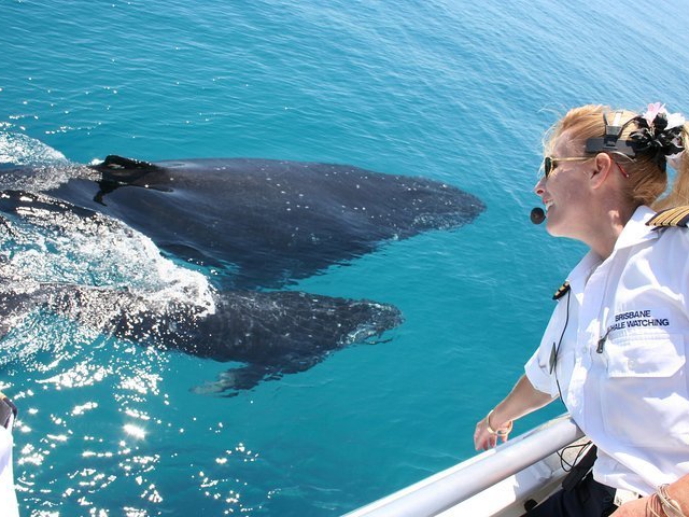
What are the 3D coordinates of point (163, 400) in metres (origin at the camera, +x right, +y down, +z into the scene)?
(-1.77, 1.38, 5.97)

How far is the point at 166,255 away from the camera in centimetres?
725

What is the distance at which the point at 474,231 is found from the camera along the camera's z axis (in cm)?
1058

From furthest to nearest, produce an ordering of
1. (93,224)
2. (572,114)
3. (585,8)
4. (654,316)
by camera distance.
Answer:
(585,8), (93,224), (572,114), (654,316)

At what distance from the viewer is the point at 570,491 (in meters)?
3.13

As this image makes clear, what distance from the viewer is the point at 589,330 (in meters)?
2.78

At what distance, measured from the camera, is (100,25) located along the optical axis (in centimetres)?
1423

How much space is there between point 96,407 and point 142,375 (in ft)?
1.83

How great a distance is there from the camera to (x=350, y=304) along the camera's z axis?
7.29 m

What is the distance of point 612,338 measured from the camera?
256cm

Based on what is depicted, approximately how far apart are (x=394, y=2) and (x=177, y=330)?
20.6 m

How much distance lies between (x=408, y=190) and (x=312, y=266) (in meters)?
2.89

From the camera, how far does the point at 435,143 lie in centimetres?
1413

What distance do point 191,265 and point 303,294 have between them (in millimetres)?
1390

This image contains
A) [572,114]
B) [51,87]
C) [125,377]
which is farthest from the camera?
[51,87]

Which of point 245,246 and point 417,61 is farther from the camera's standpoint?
point 417,61

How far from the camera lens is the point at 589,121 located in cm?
300

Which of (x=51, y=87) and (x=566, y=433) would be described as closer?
(x=566, y=433)

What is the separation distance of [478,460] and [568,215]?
1323 millimetres

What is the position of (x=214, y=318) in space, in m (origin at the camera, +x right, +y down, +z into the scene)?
(-1.39, 0.64, 6.53)

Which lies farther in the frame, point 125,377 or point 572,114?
point 125,377

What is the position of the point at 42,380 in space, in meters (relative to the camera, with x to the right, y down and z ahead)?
(-2.83, 1.15, 5.73)

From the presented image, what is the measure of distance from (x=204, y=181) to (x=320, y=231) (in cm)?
165
